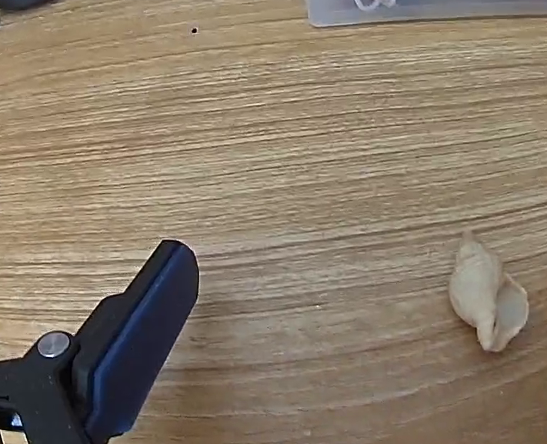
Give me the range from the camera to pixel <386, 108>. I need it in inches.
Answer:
6.5
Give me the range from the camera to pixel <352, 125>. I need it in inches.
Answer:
6.4
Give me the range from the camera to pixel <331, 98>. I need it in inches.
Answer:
6.8
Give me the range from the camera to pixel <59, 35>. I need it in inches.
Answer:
8.6
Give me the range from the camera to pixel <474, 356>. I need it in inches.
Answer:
4.6
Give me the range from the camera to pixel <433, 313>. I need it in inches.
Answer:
4.9
